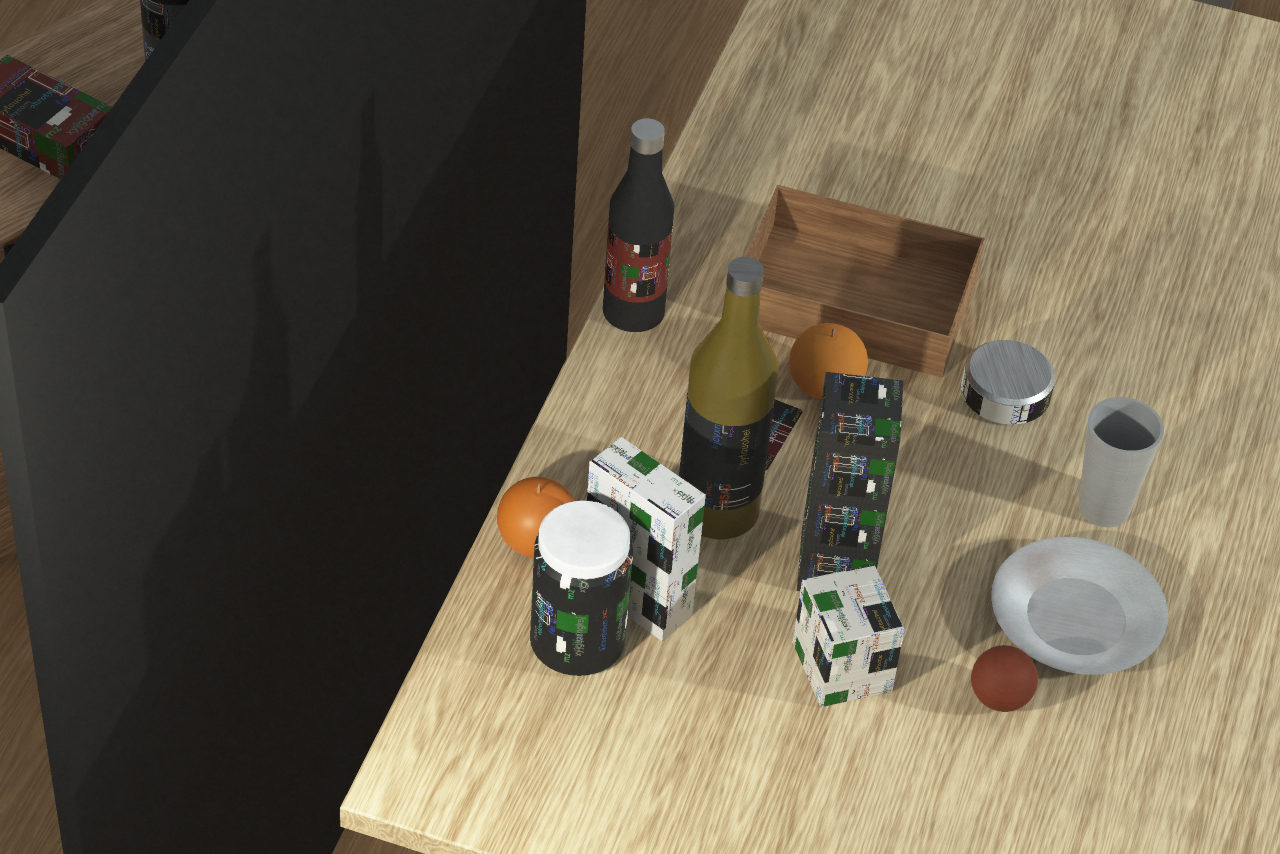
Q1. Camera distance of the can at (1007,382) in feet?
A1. 9 feet or so.

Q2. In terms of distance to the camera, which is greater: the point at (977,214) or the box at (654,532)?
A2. The point at (977,214) lies farther out.

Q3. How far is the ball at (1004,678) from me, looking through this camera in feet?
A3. Approximately 8 feet.

